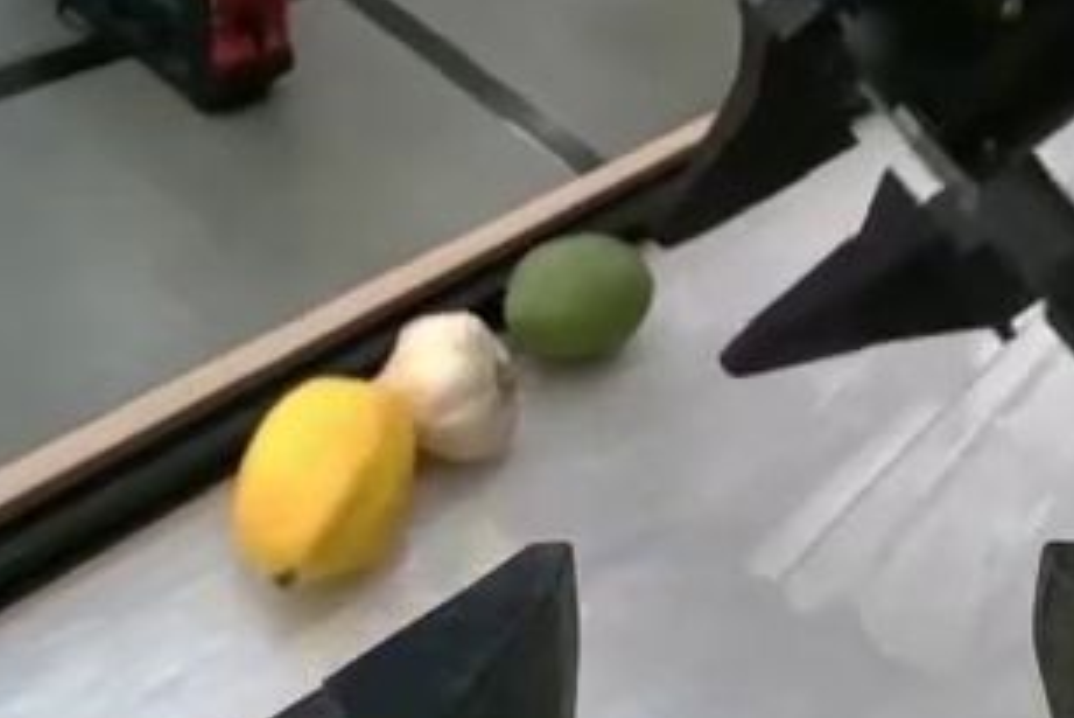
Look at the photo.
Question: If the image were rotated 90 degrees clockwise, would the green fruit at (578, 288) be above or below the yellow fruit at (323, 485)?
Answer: below

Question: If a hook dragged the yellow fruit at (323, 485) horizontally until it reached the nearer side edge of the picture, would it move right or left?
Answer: left

